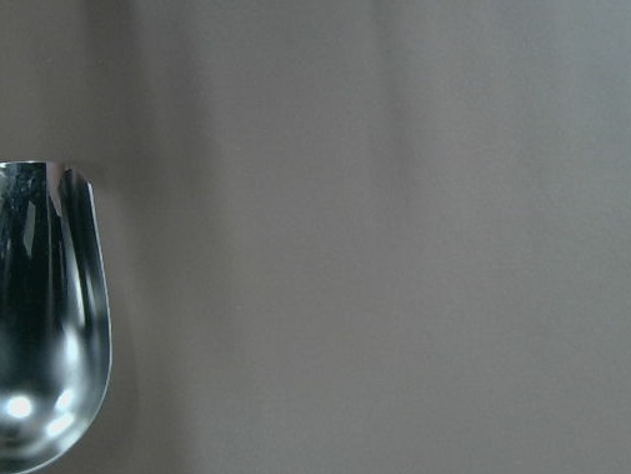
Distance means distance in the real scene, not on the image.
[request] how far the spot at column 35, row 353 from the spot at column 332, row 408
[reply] About 14.8 cm
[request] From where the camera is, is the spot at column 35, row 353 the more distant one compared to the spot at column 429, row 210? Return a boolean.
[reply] False
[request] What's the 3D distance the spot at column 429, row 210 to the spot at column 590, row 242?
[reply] About 8.9 cm
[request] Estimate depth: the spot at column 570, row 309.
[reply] About 31.3 cm
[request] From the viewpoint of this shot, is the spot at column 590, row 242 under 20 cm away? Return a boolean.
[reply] False
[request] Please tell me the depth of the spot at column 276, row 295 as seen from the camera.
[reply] About 30.0 cm
